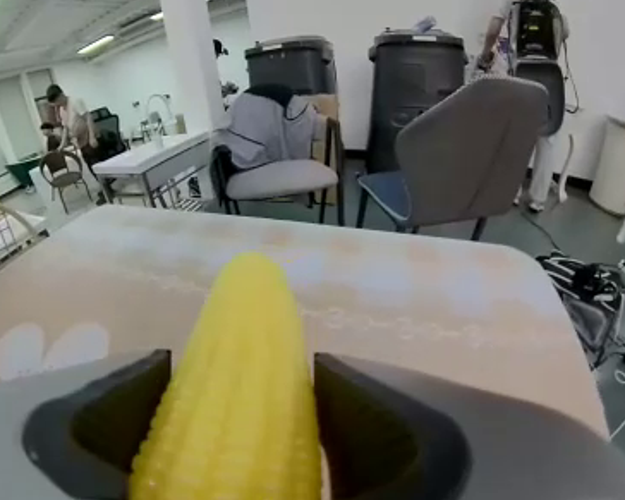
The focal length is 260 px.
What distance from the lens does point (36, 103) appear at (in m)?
2.757

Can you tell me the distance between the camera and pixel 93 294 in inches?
7.61

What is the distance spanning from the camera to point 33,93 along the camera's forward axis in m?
2.614

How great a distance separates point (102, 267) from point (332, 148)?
3.529 ft

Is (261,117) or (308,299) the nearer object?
(308,299)

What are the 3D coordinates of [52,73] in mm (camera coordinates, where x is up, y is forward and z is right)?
(3443, 2637, -4755)

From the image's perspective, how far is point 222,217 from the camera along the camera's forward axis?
1.023 ft

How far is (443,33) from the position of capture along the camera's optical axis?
46.58 inches

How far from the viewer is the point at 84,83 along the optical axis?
3.258 m

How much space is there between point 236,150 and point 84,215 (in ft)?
2.640

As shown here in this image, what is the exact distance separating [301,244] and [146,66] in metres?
5.579

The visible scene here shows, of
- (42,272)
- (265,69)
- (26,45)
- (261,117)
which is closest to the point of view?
(42,272)

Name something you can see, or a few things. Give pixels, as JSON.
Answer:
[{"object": "corn cob", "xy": [230, 430]}]

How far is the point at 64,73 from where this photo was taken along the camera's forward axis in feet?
9.223

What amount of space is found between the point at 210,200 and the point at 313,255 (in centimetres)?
189.3

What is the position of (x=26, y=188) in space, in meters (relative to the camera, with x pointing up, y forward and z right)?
(1.130, 2.942, -5.395)

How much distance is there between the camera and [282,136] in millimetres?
1148

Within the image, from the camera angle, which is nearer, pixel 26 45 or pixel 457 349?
pixel 457 349
